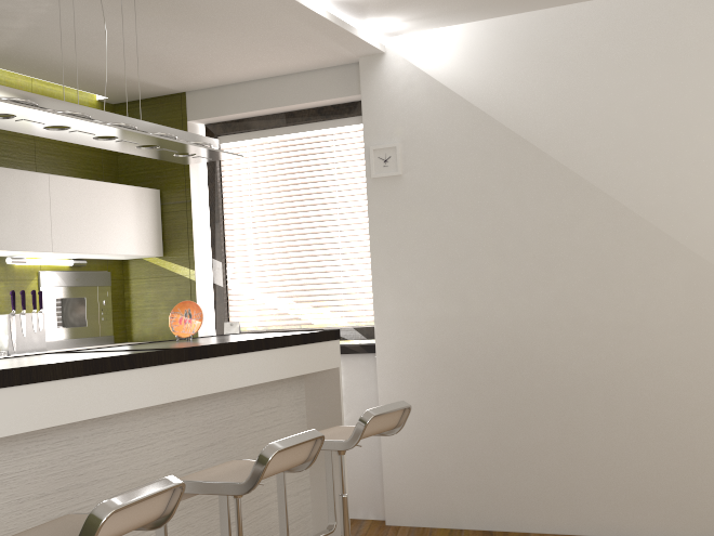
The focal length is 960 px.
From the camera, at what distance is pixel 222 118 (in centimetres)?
608

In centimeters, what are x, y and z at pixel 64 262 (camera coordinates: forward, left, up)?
(569, 176, 3)

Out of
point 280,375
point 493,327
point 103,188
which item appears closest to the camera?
point 280,375

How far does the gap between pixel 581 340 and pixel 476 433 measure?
763 mm

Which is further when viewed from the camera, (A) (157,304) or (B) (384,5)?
(A) (157,304)

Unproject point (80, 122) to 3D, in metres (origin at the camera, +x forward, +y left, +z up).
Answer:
(3.49, 1.02, 0.53)

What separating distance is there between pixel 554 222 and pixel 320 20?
1.60 meters

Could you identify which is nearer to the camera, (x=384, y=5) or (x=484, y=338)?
(x=384, y=5)

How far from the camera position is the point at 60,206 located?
5.25 meters

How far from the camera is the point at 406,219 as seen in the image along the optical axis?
17.7 ft

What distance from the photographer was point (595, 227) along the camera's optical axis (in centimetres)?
500

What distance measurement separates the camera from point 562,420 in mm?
5054

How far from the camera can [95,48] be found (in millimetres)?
4960

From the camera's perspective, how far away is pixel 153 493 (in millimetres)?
2301

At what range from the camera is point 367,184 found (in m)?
5.49

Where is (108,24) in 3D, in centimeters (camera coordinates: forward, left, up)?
(457, 119, 117)

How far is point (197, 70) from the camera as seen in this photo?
557cm

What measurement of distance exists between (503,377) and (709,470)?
110cm

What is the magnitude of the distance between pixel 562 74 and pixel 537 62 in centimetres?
15

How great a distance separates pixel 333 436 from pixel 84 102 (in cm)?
325

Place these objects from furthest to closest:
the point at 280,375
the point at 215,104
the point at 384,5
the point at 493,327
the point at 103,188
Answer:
the point at 215,104 → the point at 103,188 → the point at 493,327 → the point at 384,5 → the point at 280,375

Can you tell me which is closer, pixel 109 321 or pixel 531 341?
pixel 531 341

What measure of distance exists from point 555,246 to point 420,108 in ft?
3.53
